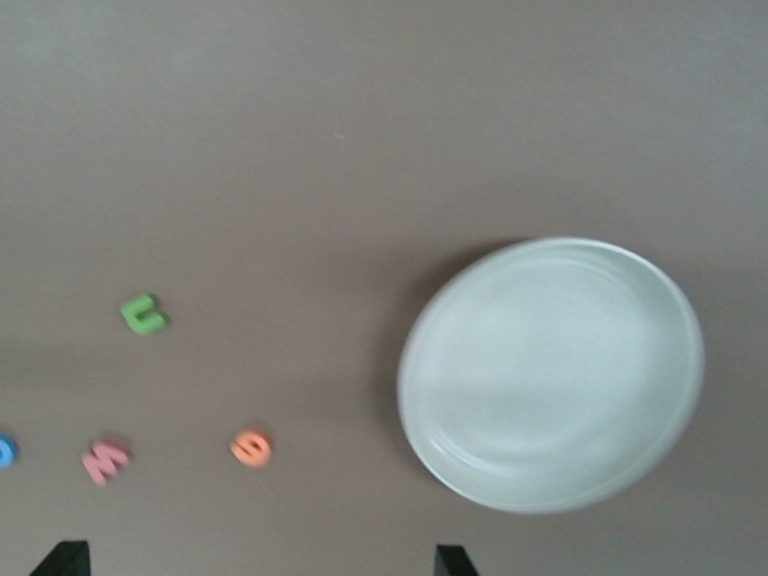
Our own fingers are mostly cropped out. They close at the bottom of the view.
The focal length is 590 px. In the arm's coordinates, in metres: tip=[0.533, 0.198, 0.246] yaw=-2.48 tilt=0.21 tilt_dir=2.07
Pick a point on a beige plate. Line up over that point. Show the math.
Beige plate: pixel (552, 374)
Where the gripper would land: (298, 316)
Error right in the image ≈ 0.177 m
Error up in the image ≈ -0.041 m
Image right, in the arm's axes = (cos(yaw), sin(yaw)) = (cos(-2.48), sin(-2.48)) = (-0.789, -0.614)
Image up, in the arm's axes = (-sin(yaw), cos(yaw)) = (0.614, -0.789)
Move = error right × image right + error up × image up = 0.177 × (-0.789, -0.614) + (-0.041) × (0.614, -0.789) = (-0.165, -0.076) m
Target = tip + move = (0.533, 0.198) + (-0.165, -0.076) = (0.368, 0.122) m
Length of the move = √((-0.165)² + (-0.076)²) = 0.182 m
Lined up before the move (within 0.02 m)? 0.182 ≥ 0.02, so no
